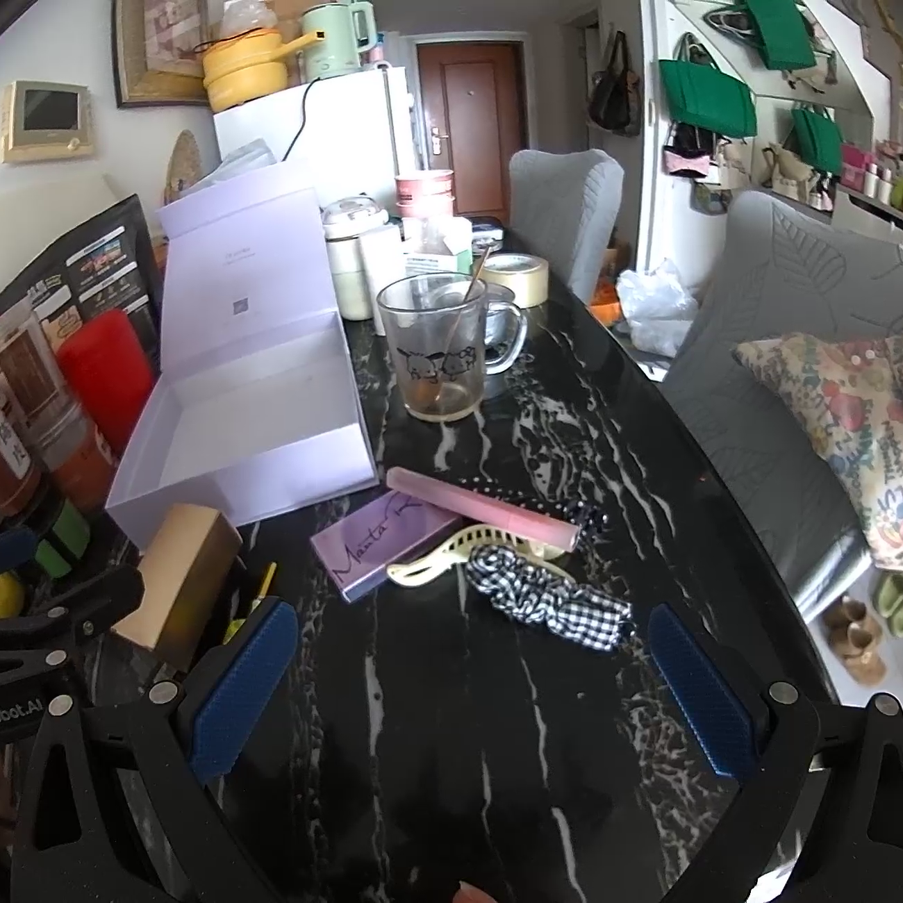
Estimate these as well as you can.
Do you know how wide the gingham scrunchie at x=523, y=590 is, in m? around 0.028 m
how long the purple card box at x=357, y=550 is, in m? around 0.080 m
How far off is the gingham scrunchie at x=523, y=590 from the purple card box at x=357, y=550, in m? around 0.106 m
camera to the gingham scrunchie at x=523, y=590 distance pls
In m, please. around 0.220 m
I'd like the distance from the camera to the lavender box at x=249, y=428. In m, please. around 0.380 m
